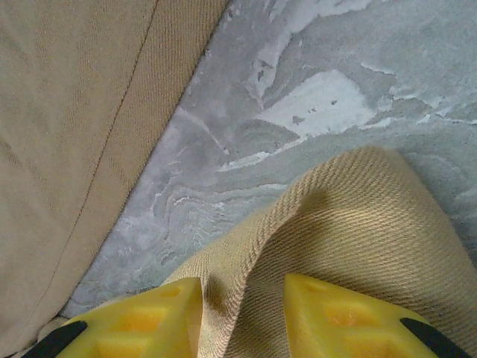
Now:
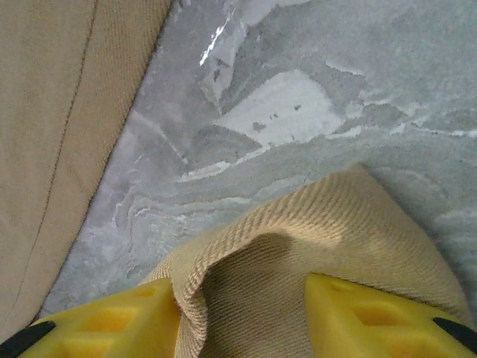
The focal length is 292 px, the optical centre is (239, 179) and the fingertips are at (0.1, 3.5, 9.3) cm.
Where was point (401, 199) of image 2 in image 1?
[426, 180]
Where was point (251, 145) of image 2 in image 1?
[290, 137]
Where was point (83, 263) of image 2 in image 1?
[116, 252]
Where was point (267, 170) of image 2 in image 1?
[304, 158]
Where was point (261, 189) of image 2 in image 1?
[297, 175]
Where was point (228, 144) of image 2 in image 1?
[268, 136]
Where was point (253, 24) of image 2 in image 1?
[296, 31]
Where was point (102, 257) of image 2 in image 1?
[137, 246]
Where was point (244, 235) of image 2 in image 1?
[286, 210]
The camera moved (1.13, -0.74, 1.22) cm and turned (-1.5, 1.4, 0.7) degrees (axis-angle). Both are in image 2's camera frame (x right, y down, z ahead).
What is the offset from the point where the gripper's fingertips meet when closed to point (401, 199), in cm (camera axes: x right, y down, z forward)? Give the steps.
In image 1: (426, 180)
Lens distortion: small
Corrected for the turn = (426, 180) rotated by (1.5, -1.4, -0.7) degrees = (416, 170)
Shift in y = 170 - 199 = -29 px
Pixels from centre = 170 - 179 = -9 px
Depth = (focal length * move down - pixels from centre * move ahead) / shift = (292 * (-0.74) - (-9) * 1.22) / (-29) = (-216.08 - (-10.98)) / (-29) = -205.1 / (-29) = 7.1 cm
Right of the camera = (x - centre x) * depth / focal length = (401 - 239) * 7.1 / 292 = 3.9 cm
Down from the camera = (y - centre y) * depth / focal length = (199 - 179) * 7.1 / 292 = 0.5 cm
From the fingertips = (right, down, depth) - fingertips = (3.9, 0.5, 7.1) - (0.1, 3.5, 9.3) = (3.8, -3.0, -2.2) cm
Between the fingers? no
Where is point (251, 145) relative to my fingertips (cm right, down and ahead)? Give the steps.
In image 1: (290, 137)
Lens distortion: small
Corrected for the turn = (290, 137) rotated by (1.5, -1.4, -0.7) degrees = (282, 129)
Shift in x = 282 - 251 = 31 px
Pixels from centre = 282 - 239 = 43 px
Depth = (focal length * move right - pixels from centre * move ahead) / shift = (292 * 1.13 - 43 * 1.22) / 31 = (329.96 - 52.46) / 31 = 277.5 / 31 = 9.0 cm
Right of the camera = (x - centre x) * depth / focal length = (251 - 239) * 9.0 / 292 = 0.4 cm
Down from the camera = (y - centre y) * depth / focal length = (145 - 179) * 9.0 / 292 = -1.0 cm
From the fingertips = (right, down, depth) - fingertips = (0.4, -1.0, 9.0) - (0.1, 3.5, 9.3) = (0.3, -4.5, -0.3) cm
Between the fingers? no
